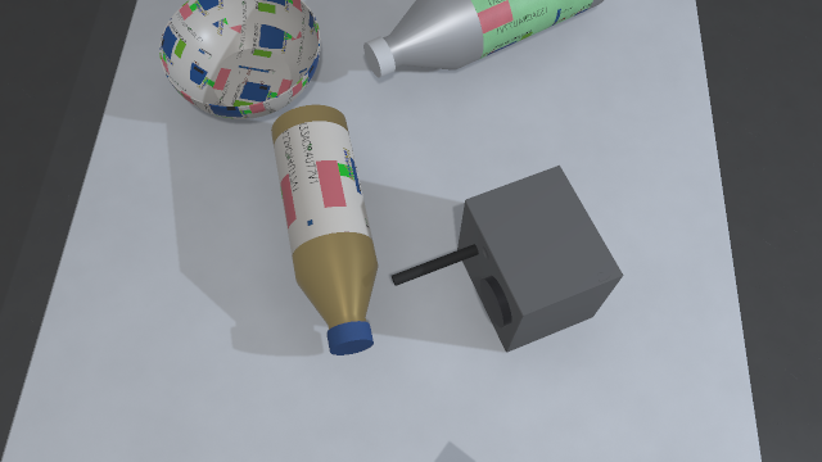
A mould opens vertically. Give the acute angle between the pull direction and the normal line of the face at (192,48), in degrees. 53
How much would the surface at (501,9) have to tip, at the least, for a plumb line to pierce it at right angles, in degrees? 43
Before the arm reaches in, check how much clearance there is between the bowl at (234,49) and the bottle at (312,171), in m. 0.016
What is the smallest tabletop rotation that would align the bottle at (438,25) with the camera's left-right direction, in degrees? 29
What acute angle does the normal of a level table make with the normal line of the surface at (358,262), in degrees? 43
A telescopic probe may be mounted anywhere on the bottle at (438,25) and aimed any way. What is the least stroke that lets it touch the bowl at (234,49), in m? 0.035
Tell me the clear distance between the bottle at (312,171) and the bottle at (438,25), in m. 0.050
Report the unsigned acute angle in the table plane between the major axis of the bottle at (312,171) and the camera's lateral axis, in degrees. 77
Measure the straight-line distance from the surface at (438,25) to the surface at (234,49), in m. 0.184
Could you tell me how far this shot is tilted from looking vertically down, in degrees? 25
